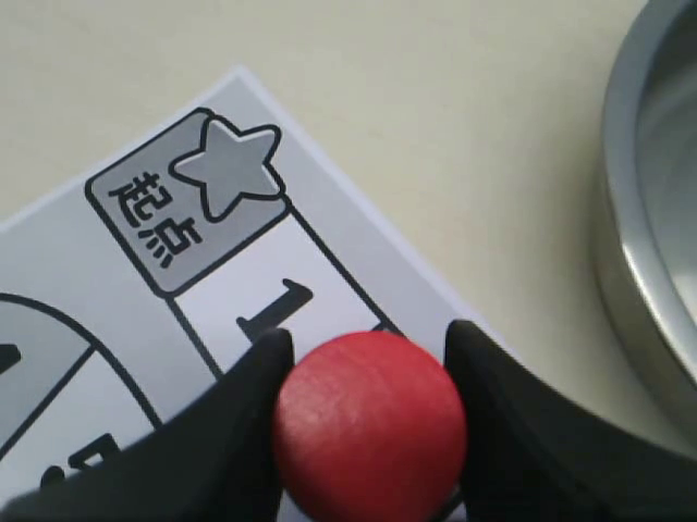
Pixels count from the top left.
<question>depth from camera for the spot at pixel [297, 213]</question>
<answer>17.1 centimetres</answer>
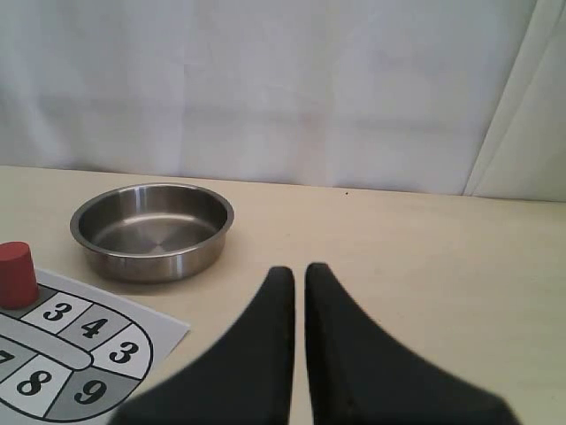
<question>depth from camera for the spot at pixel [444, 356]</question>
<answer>40.0 centimetres</answer>
